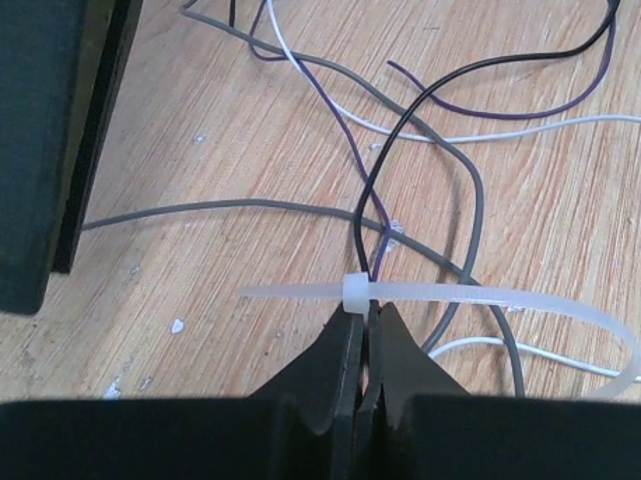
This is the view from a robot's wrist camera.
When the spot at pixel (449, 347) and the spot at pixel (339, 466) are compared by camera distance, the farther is the spot at pixel (449, 347).
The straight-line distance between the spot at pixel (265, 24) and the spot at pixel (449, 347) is 200 mm.
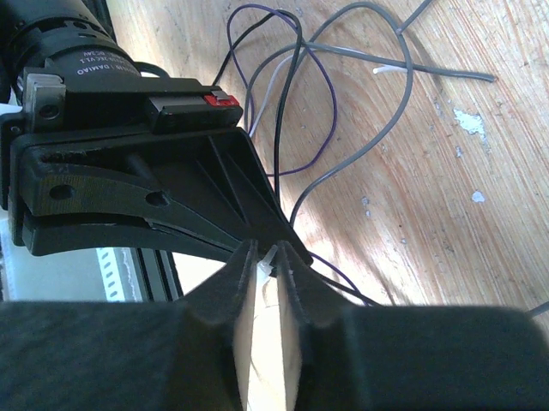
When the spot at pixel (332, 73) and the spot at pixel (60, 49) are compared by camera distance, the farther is the spot at pixel (332, 73).
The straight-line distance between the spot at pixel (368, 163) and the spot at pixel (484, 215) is 62 mm.
